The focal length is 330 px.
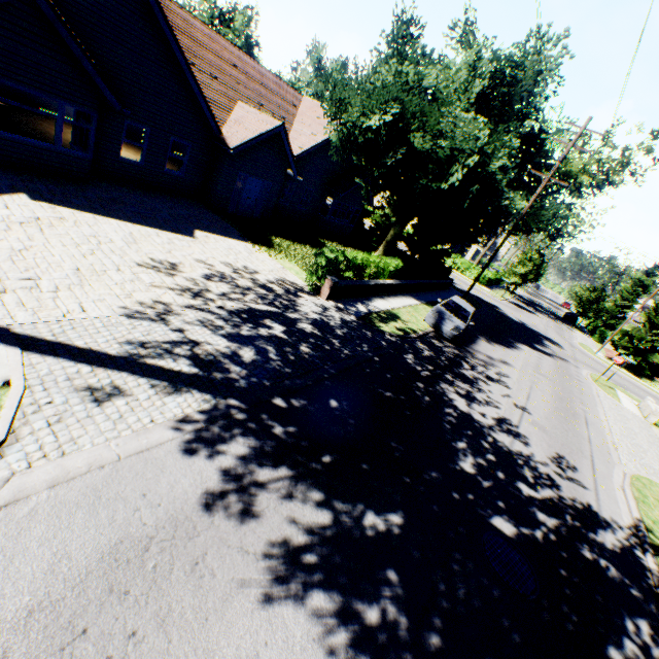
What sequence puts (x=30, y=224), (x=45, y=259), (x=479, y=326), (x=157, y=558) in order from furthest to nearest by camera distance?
(x=479, y=326) > (x=30, y=224) > (x=45, y=259) > (x=157, y=558)

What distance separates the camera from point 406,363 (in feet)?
39.4

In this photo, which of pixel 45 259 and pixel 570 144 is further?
pixel 570 144

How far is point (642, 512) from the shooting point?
1034 cm

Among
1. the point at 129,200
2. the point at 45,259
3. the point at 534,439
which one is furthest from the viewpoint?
the point at 129,200

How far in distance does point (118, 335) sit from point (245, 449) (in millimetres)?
3635

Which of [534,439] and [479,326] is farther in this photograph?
[479,326]

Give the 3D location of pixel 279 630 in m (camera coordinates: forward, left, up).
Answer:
(3.95, 0.60, -3.61)

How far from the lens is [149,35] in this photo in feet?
41.4

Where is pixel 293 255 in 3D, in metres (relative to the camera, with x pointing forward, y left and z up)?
(17.08, 1.84, 3.82)

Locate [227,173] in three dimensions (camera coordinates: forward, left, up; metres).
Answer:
(17.09, 5.32, 8.09)

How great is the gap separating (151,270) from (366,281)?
942 cm

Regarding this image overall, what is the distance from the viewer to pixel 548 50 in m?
16.4

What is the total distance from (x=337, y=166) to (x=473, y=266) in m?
25.5

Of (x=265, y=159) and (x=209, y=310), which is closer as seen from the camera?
(x=209, y=310)

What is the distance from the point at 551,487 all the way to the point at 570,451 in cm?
368

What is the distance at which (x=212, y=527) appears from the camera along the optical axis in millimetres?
4566

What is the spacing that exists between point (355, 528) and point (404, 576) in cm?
98

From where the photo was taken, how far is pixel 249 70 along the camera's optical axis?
20109mm

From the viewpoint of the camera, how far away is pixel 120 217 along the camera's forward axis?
11.7 m

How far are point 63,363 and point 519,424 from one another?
13.4m

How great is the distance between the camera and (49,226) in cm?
920

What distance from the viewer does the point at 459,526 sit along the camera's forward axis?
6617 mm
